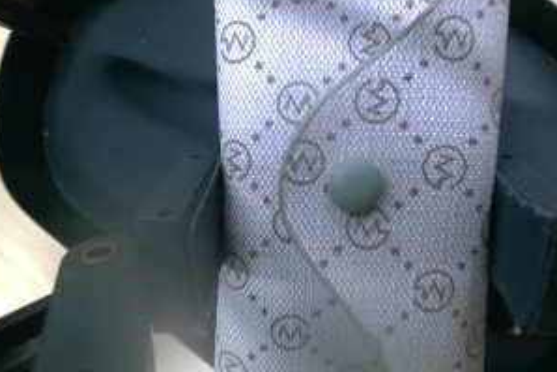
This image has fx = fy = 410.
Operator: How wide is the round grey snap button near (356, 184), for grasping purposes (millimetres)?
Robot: 11 millimetres.
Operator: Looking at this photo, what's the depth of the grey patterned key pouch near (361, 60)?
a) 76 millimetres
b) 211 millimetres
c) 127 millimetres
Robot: a
